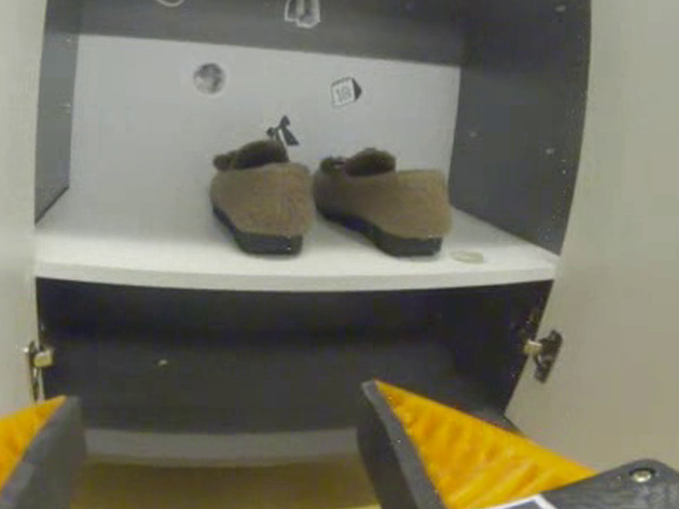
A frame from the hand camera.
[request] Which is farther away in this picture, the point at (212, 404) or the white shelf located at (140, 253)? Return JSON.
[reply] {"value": "point at (212, 404)"}
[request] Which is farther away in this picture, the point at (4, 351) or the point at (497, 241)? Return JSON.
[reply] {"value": "point at (497, 241)"}
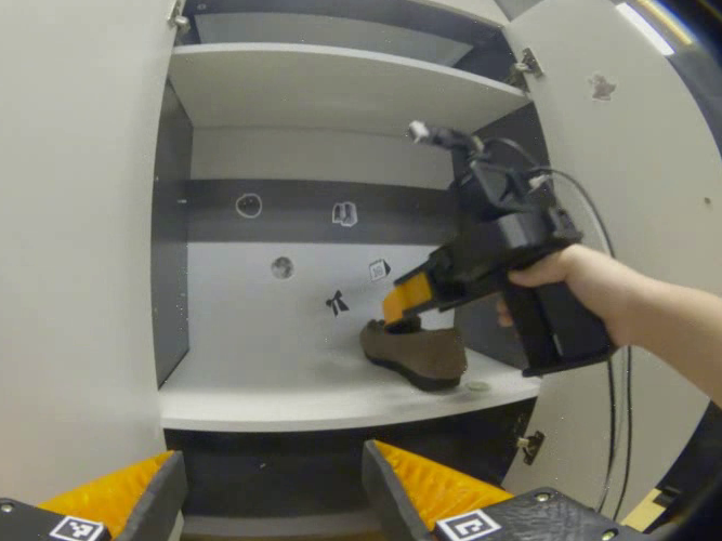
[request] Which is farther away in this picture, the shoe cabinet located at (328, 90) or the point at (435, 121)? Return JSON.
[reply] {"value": "point at (435, 121)"}
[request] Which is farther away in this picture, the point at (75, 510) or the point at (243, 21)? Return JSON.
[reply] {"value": "point at (243, 21)"}
